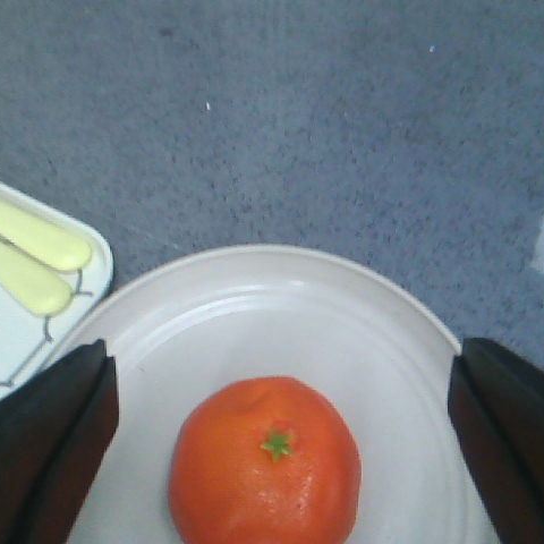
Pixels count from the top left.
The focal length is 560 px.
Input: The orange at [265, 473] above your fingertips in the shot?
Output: no
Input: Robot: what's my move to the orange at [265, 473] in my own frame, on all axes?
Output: left: 0 centimetres, then down: 6 centimetres, then forward: 5 centimetres
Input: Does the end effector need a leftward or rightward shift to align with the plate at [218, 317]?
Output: left
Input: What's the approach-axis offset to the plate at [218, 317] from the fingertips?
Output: 15 centimetres
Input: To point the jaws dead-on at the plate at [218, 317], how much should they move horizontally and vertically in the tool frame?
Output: left: 3 centimetres, then down: 6 centimetres
